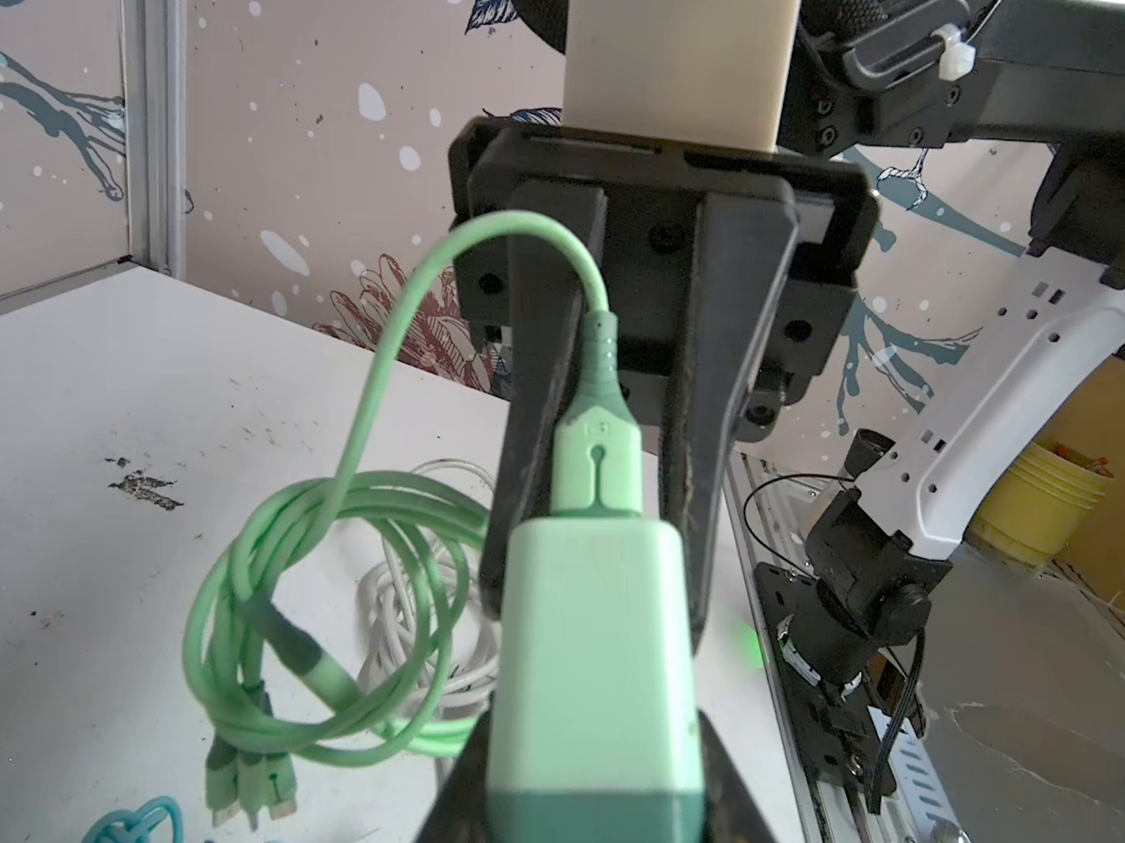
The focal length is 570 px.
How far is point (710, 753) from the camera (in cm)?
8.2
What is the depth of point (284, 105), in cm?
61.4
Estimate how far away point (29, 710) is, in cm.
27.6
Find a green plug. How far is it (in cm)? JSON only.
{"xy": [594, 618], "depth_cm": 7.5}
